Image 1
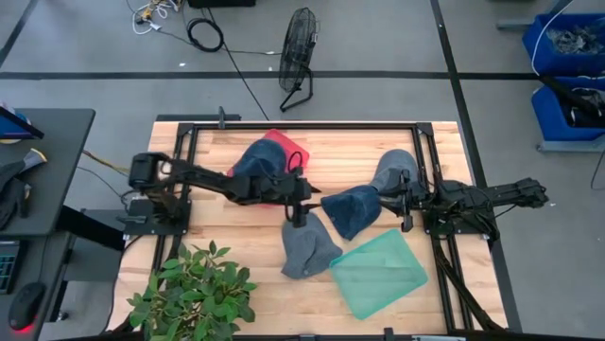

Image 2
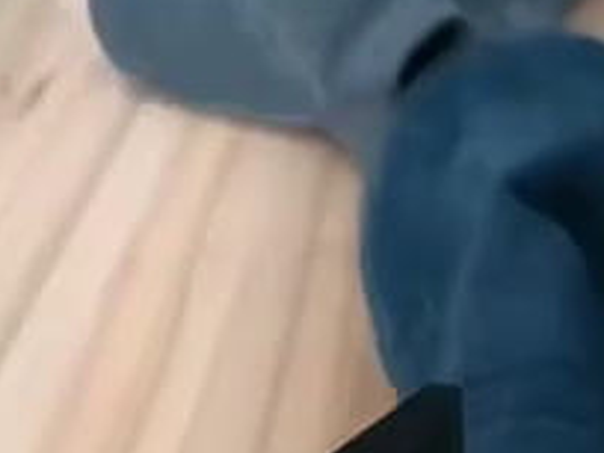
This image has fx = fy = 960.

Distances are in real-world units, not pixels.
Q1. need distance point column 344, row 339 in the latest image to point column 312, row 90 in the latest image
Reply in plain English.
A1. Around 3.8 inches, point to point.

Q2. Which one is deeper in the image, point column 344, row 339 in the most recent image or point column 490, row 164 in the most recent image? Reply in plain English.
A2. Point column 344, row 339 in the most recent image, I'd say.

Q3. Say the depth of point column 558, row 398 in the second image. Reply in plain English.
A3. Roughly 7.4 inches from the viewpoint.

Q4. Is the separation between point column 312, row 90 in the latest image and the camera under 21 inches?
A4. Yes.

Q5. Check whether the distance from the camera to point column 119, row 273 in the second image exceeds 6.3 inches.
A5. Yes.

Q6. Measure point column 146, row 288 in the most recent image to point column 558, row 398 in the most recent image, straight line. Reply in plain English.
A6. 6.8 inches or so.

